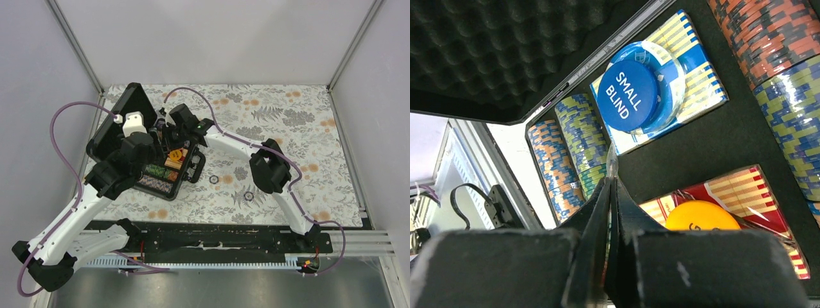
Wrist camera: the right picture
[INFO] 3D dist pixel (692,162) to pixel (656,28): 96mm
[INFO] depth at the yellow button at (701,214): 149mm
[INFO] pixel (603,46) → the yellow button at (701,214) length: 146mm
[INFO] far object pixel (452,215) vs pixel (692,162): pixel (452,215)
[INFO] pixel (778,75) camera distance: 124mm
[INFO] pixel (753,142) distance from lens: 147mm
[INFO] estimated depth of pixel (603,46): 199mm
